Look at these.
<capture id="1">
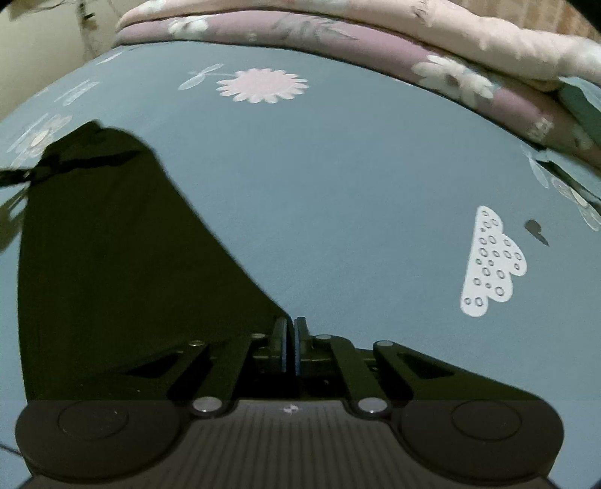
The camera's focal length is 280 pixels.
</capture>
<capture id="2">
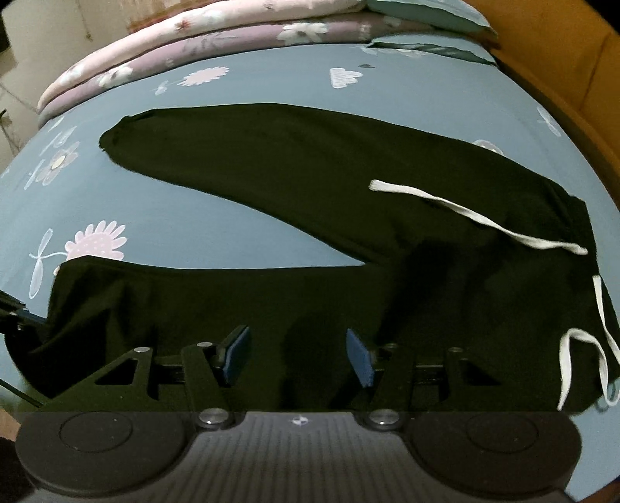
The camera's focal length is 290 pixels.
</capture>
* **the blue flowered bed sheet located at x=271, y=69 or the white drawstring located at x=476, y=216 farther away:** The blue flowered bed sheet
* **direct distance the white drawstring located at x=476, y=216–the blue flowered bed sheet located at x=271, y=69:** 60.3 cm
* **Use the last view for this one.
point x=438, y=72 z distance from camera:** 53.5 cm
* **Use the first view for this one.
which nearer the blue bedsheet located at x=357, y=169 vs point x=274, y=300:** Point x=274, y=300
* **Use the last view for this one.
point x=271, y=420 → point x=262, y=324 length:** 18.5 cm
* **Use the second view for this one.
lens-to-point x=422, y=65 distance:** 56.4 cm
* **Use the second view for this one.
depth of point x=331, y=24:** 67.1 cm
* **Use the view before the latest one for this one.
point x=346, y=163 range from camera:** 26.3 cm
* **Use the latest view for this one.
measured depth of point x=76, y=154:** 50.9 cm
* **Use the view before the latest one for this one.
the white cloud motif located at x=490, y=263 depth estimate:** 20.3 cm
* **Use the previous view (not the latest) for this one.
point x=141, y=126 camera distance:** 30.9 cm
